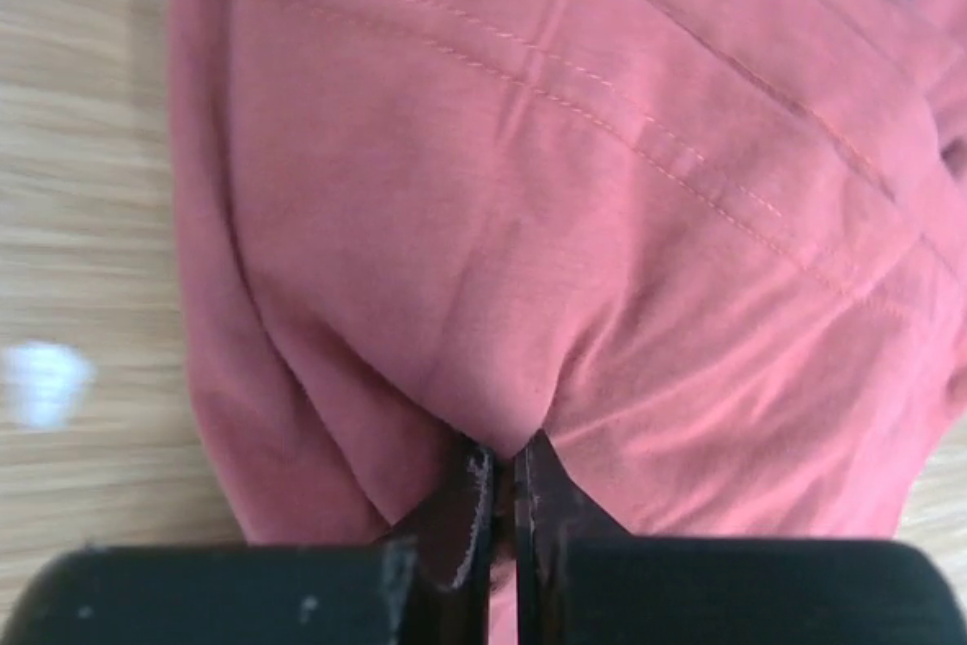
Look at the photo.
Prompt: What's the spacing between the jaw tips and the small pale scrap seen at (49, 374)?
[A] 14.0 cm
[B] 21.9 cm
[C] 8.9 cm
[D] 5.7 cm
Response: C

